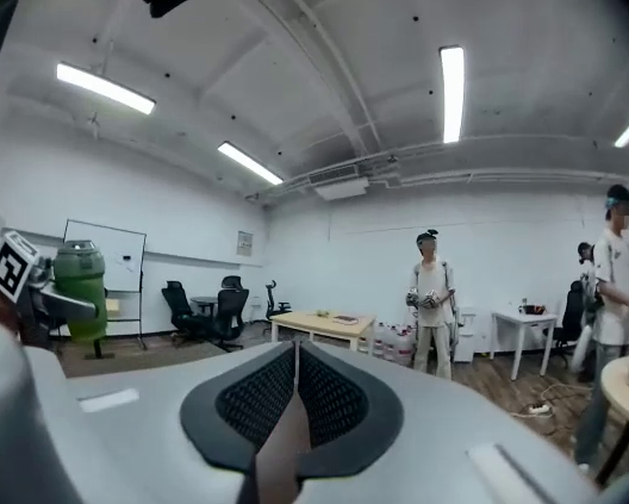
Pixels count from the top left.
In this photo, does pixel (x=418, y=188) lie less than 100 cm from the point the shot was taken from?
No
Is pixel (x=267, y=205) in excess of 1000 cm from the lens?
No
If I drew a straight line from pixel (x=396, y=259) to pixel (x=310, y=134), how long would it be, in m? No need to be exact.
2.61 m
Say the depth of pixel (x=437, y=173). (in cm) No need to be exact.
236 cm
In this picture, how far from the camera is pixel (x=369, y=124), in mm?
2264 mm
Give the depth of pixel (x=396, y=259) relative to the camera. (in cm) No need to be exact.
311 cm
